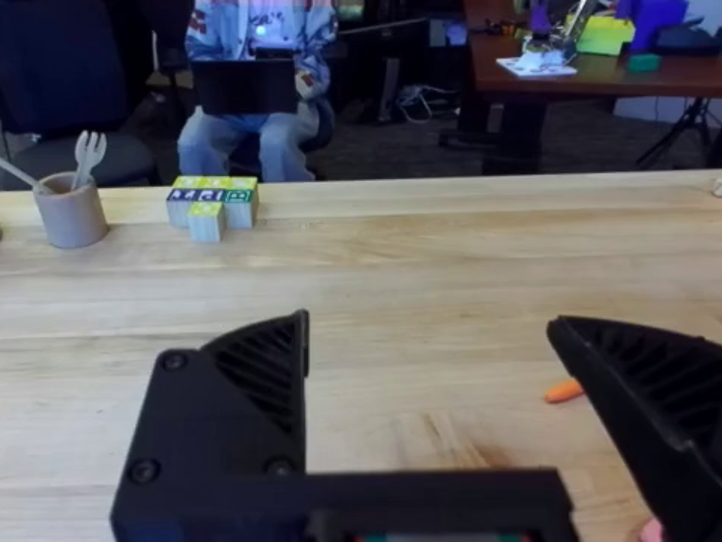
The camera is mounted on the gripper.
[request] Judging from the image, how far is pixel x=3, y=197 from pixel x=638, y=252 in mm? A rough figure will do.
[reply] 639mm.
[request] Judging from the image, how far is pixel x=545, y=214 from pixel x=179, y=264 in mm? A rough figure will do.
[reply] 359mm.
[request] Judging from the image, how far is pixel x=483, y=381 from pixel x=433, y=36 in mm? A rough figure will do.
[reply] 2486mm.
